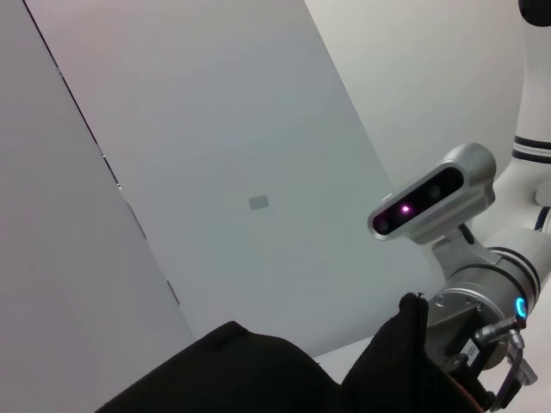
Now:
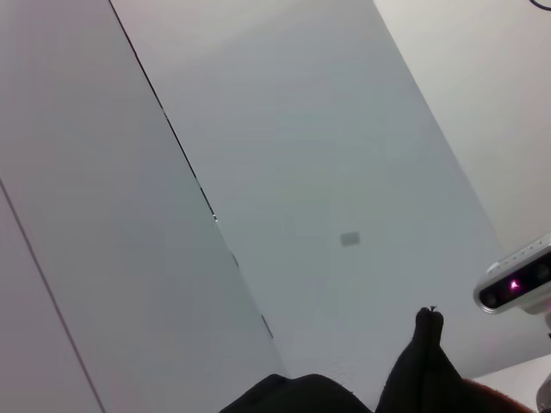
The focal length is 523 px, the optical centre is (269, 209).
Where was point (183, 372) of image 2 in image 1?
[80, 343]
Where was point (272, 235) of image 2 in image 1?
[178, 199]
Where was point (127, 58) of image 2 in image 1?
[12, 1]
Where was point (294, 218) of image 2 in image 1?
[202, 181]
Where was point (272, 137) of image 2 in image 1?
[177, 95]
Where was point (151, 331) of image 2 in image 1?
[43, 302]
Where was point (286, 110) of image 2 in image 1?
[192, 67]
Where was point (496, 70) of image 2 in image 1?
[401, 34]
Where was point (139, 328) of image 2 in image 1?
[27, 298]
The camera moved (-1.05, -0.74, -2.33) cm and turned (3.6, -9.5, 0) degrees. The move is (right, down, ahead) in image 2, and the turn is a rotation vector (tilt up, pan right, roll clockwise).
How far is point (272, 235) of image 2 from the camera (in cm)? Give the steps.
In image 1: (178, 199)
Lens distortion: small
With the camera's turn undone = (178, 199) rotated by (-3.6, 9.5, 0) degrees = (266, 232)
Parallax in x = 266 − 272 = -6 px, too small to triangulate
Estimated depth ≈ 93.6 cm
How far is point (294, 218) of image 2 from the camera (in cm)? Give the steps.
In image 1: (202, 181)
Lens distortion: small
With the camera's turn undone = (202, 181) rotated by (-3.6, 9.5, 0) degrees = (289, 214)
Parallax in x = 289 − 294 = -5 px, too small to triangulate
Estimated depth ≈ 92.3 cm
